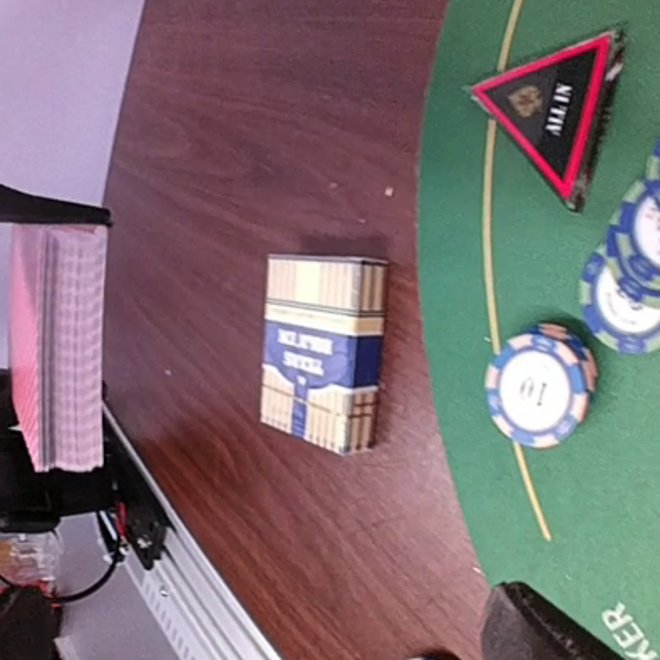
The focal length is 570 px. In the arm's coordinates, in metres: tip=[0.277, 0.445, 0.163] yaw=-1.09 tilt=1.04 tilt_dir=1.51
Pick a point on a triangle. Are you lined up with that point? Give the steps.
Triangle: pixel (548, 101)
Where the gripper would land if lowered vertically: (597, 481)
Gap right in the picture ≈ -0.004 m
Gap up in the picture ≈ 0.135 m
Picture right, in the arm's axes = (cos(yaw), sin(yaw)) = (cos(-1.09), sin(-1.09)) = (0.462, -0.887)
Picture up, in the arm's axes = (-sin(yaw), cos(yaw)) = (0.887, 0.462)
Move = gap right * picture right + gap up * picture up = -0.004 * (0.462, -0.887) + 0.135 * (0.887, 0.462) = (0.118, 0.066) m
Target = tip + move = (0.277, 0.445) + (0.118, 0.066) = (0.395, 0.511) m
Distance to move = sqrt(0.118^2 + 0.066^2) = 0.135 m
Lined up (within 0.02 m)? 0.135 >= 0.02, so no
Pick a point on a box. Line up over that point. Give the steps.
Box: pixel (325, 300)
Where the gripper would land if lowered vertically: (597, 481)
Gap right in the picture ≈ -0.121 m
Gap up in the picture ≈ 0.072 m
Picture right, in the arm's axes = (cos(yaw), sin(yaw)) = (cos(-1.09), sin(-1.09)) = (0.462, -0.887)
Picture up, in the arm's axes = (-sin(yaw), cos(yaw)) = (0.887, 0.462)
Move = gap right * picture right + gap up * picture up = -0.121 * (0.462, -0.887) + 0.072 * (0.887, 0.462) = (0.008, 0.141) m
Target = tip + move = (0.277, 0.445) + (0.008, 0.141) = (0.285, 0.586) m
Distance to move = sqrt(0.008^2 + 0.141^2) = 0.141 m
Lined up before the move (within 0.02 m)? 0.141 >= 0.02, so no
